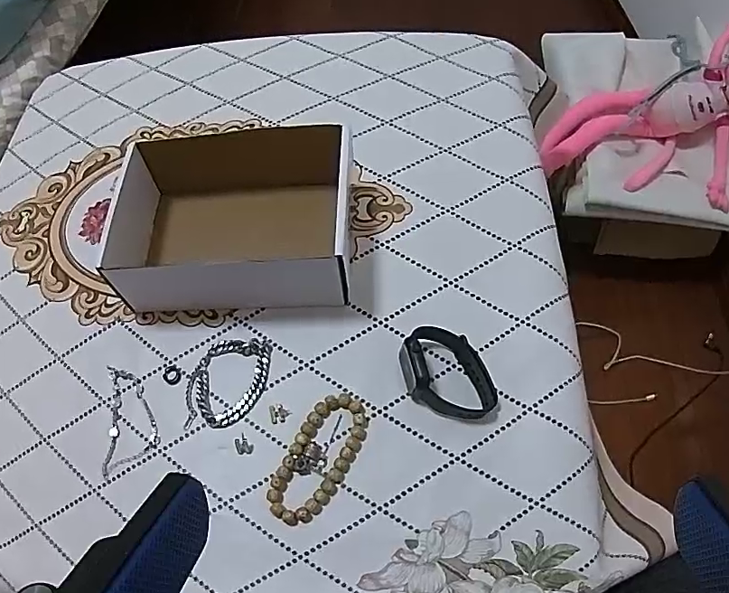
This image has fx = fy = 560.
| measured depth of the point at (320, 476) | 36.3 cm |
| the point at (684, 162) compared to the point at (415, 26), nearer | the point at (684, 162) |
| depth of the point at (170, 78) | 55.2 cm |
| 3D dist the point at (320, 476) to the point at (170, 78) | 44.5 cm |
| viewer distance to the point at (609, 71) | 87.1 cm |
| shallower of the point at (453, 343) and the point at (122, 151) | the point at (453, 343) |
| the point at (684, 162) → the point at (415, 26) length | 74.6 cm |
